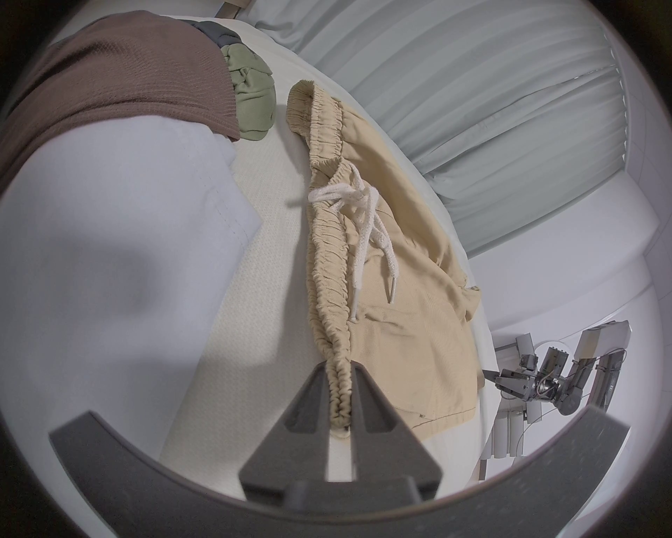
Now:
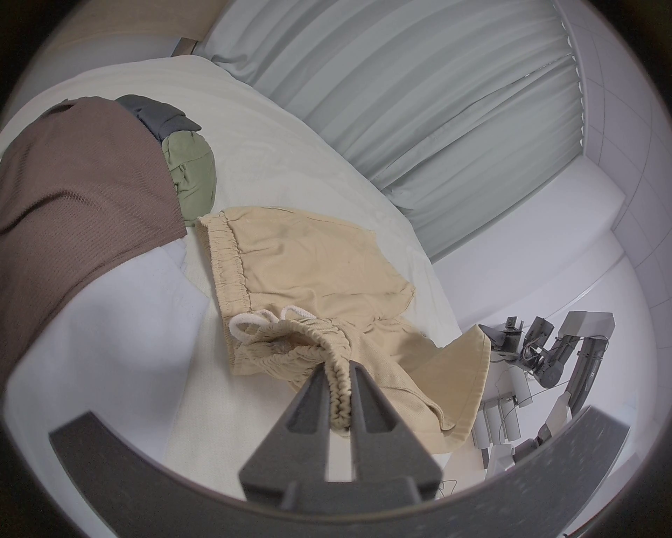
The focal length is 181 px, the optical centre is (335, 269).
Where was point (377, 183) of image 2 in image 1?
[420, 167]
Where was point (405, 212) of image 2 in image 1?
[445, 201]
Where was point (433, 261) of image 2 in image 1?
[468, 256]
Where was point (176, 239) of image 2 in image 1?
[224, 135]
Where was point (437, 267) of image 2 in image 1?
[468, 265]
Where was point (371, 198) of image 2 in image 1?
[416, 178]
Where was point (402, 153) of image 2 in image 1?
[449, 138]
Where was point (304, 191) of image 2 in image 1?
hidden
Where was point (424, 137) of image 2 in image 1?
[473, 124]
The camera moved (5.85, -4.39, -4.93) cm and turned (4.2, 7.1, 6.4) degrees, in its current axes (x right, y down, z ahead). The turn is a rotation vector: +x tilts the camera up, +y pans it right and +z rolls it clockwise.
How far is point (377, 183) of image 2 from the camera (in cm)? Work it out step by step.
In image 1: (420, 167)
Lens distortion: too large to triangulate
Estimated depth: about 126.6 cm
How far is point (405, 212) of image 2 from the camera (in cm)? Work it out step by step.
In image 1: (445, 201)
Lens distortion: too large to triangulate
Estimated depth: about 151.3 cm
